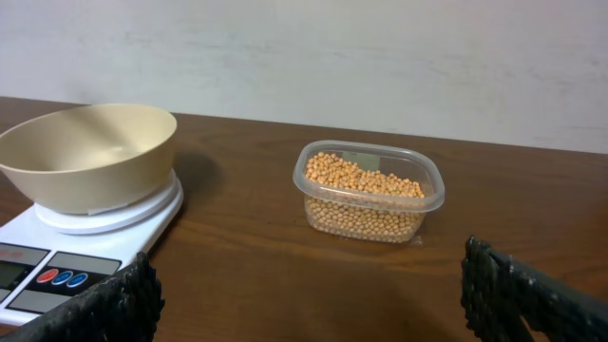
<question>how far the small white digital scale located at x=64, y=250 from gripper fingers
Reply in plain English.</question>
<answer>From the end effector fingertips to the small white digital scale it is 0.296 m.</answer>
<question>how far the bowl located at x=87, y=155 from gripper fingers
Reply in plain English.</question>
<answer>From the end effector fingertips to the bowl located at x=87, y=155 it is 0.392 m.</answer>
